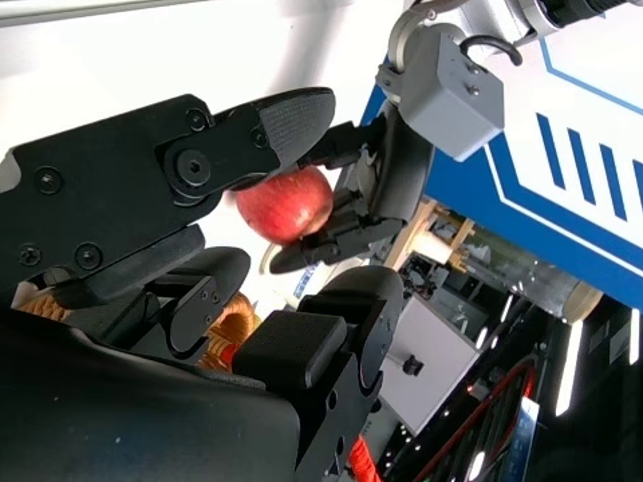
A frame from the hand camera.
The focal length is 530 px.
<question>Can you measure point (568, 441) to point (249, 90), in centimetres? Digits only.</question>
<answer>388.2</answer>
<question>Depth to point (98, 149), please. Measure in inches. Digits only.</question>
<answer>3.0</answer>
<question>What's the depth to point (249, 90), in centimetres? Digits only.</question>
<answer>34.4</answer>
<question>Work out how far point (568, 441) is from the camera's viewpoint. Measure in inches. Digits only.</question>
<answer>138.8</answer>
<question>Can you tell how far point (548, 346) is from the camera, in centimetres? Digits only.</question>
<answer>440.0</answer>
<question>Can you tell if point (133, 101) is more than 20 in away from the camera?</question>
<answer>No</answer>
